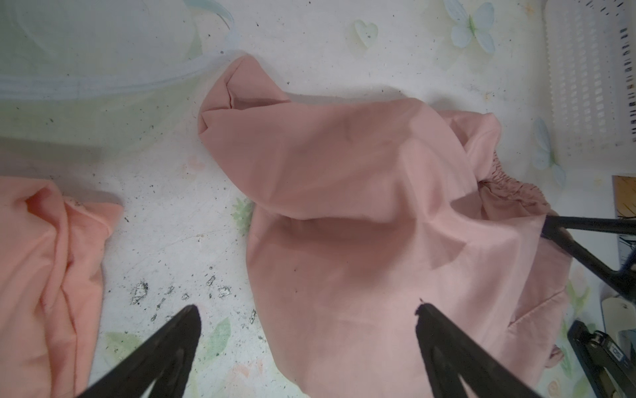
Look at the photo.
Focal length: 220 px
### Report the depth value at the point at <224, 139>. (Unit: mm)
208 mm

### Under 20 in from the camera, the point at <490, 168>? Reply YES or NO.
YES

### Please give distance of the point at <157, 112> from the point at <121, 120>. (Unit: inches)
1.2 in

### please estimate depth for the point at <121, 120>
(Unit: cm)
20.2 cm

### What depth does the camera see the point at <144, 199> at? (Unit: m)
0.202 m

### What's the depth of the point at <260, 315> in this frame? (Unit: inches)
8.3 in

